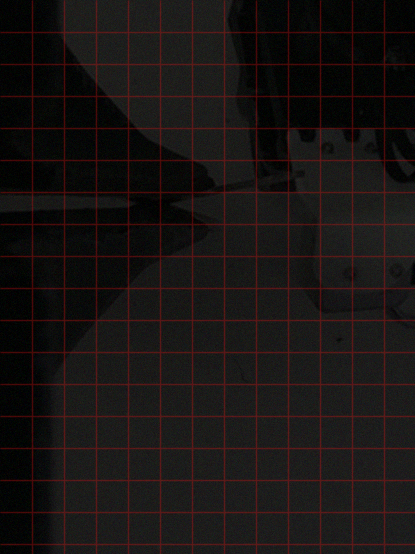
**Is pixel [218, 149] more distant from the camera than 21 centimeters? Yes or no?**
Yes

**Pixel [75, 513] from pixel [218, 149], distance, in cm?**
21.1 centimeters

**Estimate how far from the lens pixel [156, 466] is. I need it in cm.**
42.5 centimeters

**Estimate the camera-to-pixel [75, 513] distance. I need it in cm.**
41.4 centimeters

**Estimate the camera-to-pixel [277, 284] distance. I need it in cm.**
43.9 centimeters

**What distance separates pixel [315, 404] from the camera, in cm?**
45.0 centimeters

